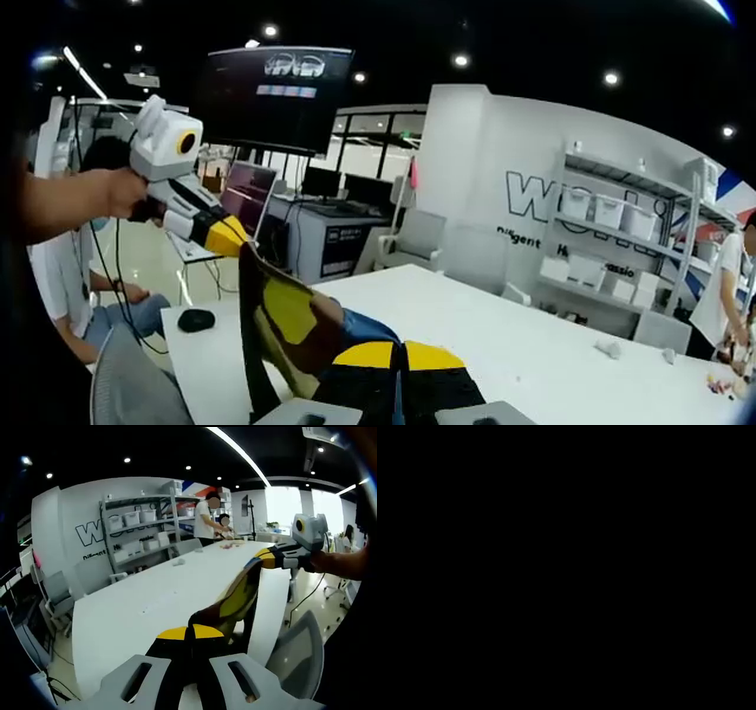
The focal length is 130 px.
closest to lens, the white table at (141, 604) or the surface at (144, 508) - the white table at (141, 604)
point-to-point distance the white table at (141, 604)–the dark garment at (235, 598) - 0.64 meters
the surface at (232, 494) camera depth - 5.20 meters
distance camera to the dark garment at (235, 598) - 0.16 meters
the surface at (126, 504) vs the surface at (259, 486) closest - the surface at (126, 504)
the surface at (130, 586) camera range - 0.91 meters
